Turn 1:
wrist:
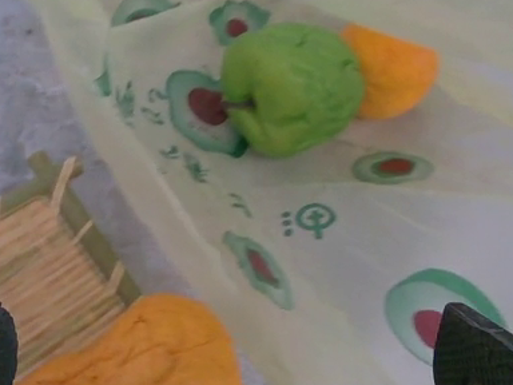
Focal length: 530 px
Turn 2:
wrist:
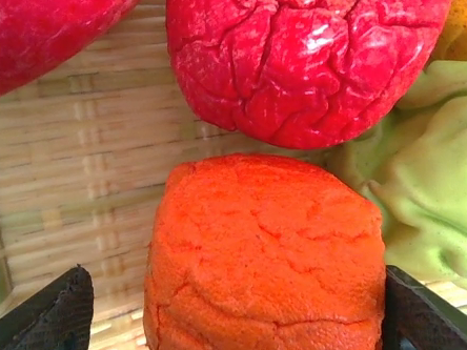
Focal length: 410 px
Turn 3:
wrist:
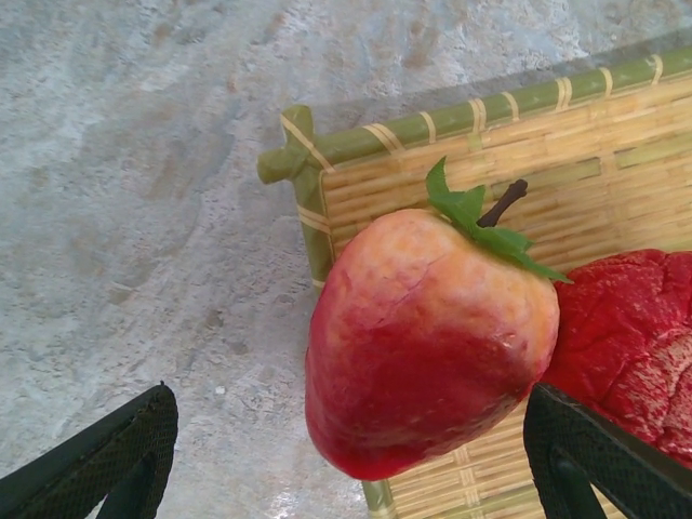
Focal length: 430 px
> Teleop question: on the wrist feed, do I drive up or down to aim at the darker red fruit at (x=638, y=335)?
up
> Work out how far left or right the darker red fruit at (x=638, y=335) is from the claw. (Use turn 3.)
61 mm right
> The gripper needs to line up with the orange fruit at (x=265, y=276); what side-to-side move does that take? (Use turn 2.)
6 mm right
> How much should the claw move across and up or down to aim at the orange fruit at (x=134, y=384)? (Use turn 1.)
26 mm left; 57 mm down
